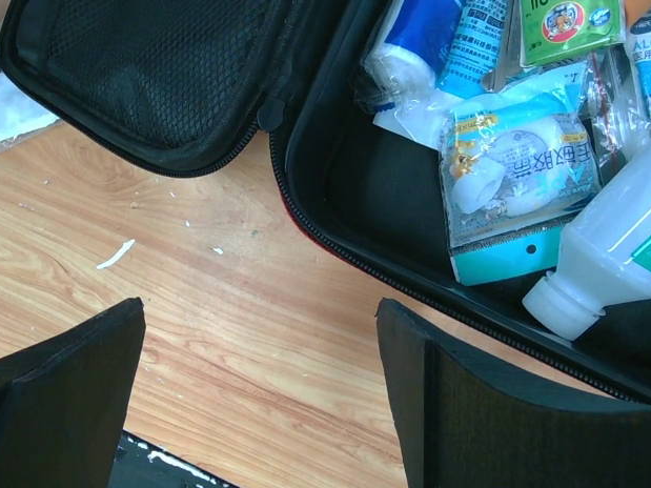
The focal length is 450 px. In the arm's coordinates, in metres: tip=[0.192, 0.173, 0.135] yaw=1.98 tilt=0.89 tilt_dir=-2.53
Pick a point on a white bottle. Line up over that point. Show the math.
White bottle: at (648, 226)
Spot straight below the gripper: (317, 284)
Error right in the image ≈ 0.140 m
Error up in the image ≈ 0.030 m
Image right, in the arm's axes = (cos(yaw), sin(yaw)) = (cos(1.98), sin(1.98)) = (-0.398, 0.917)
Image up, in the arm's axes = (-sin(yaw), cos(yaw)) = (-0.917, -0.398)
Move = error right · image right + error up · image up = 0.140 · (-0.398, 0.917) + 0.030 · (-0.917, -0.398) = (-0.083, 0.116) m
Goal = tip + move = (0.192, 0.173) + (-0.083, 0.116) = (0.109, 0.289) m
Length of the move = √((-0.083)² + 0.116²) = 0.143 m
Already lined up (within 0.02 m)? 0.143 ≥ 0.02, so no
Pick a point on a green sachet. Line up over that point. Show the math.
Green sachet: at (568, 28)
Spot straight below the gripper: (317, 284)
Error right in the image ≈ 0.111 m
Error up in the image ≈ 0.109 m
Image right, in the arm's axes = (cos(yaw), sin(yaw)) = (cos(1.98), sin(1.98)) = (-0.398, 0.917)
Image up, in the arm's axes = (-sin(yaw), cos(yaw)) = (-0.917, -0.398)
Move = error right · image right + error up · image up = 0.111 · (-0.398, 0.917) + 0.109 · (-0.917, -0.398) = (-0.144, 0.058) m
Goal = tip + move = (0.192, 0.173) + (-0.144, 0.058) = (0.048, 0.231) m
Length of the move = √((-0.144)² + 0.058²) = 0.155 m
Already lined up (within 0.02 m)? 0.155 ≥ 0.02, so no
